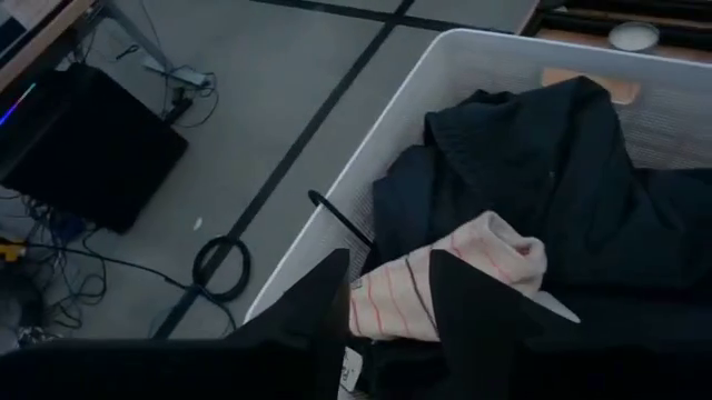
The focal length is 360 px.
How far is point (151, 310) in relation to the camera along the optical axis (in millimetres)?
1657

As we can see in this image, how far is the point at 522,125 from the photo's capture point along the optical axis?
0.296 meters

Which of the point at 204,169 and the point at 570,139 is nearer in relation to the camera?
the point at 570,139

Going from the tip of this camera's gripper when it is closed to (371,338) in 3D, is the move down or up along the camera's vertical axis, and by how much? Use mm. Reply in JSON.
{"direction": "down", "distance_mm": 90}

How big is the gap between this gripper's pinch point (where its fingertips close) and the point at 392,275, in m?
0.182

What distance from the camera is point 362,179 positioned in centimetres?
34.8

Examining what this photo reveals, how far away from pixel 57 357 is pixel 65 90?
199.4 centimetres

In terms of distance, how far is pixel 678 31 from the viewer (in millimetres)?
508

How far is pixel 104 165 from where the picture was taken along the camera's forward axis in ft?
5.458

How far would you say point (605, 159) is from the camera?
0.836 ft

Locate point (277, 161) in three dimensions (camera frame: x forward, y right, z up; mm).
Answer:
(1866, -419, 215)

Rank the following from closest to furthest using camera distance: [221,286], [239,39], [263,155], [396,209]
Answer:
[396,209] → [221,286] → [263,155] → [239,39]

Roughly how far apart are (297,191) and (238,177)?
38.9cm

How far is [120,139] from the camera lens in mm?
1705

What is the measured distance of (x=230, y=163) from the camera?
1.963 metres

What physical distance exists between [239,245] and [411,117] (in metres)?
1.461

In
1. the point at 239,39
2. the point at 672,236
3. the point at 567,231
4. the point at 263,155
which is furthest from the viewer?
the point at 239,39

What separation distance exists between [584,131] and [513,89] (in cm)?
14.1

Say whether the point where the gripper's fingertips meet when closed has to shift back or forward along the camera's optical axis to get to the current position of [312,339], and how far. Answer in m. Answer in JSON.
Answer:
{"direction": "back", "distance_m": 0.051}

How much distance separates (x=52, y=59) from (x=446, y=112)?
1917 millimetres

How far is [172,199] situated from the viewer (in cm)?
196.2

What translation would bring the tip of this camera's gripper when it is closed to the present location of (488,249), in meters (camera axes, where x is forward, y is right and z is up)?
(0.141, 0.081, -0.013)

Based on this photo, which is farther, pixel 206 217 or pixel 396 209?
pixel 206 217

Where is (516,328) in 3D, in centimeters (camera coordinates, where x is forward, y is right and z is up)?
(6.2, 2.7, -2.2)

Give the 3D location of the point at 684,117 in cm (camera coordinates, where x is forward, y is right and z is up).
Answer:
(30.6, 28.0, 7.4)

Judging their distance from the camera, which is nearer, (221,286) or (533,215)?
(533,215)

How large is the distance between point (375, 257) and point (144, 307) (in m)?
1.720
